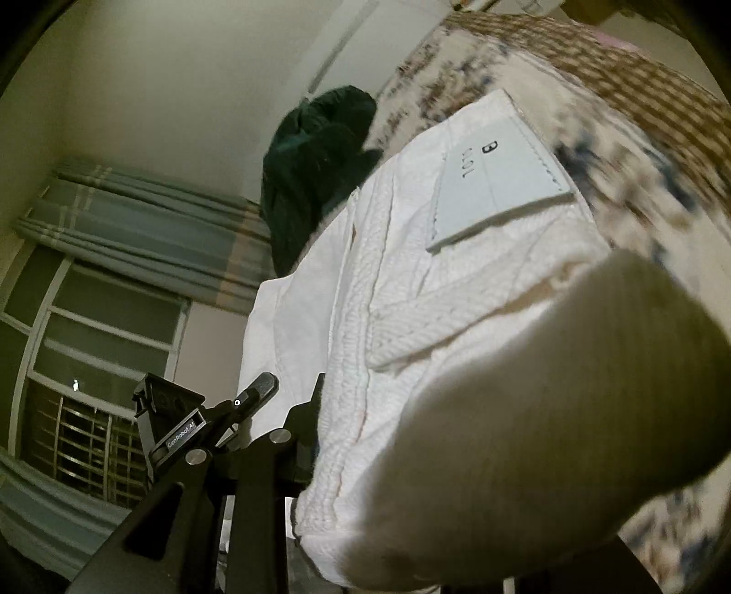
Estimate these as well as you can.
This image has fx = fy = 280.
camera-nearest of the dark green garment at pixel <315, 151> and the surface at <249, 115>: The dark green garment at pixel <315, 151>.
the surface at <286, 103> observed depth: 4.3 feet.
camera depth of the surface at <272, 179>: 3.2 feet.
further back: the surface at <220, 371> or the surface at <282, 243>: The surface at <220, 371>.
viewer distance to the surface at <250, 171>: 5.6 feet.
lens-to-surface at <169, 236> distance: 4.9 feet.
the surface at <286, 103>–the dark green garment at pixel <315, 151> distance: 2.6 feet.
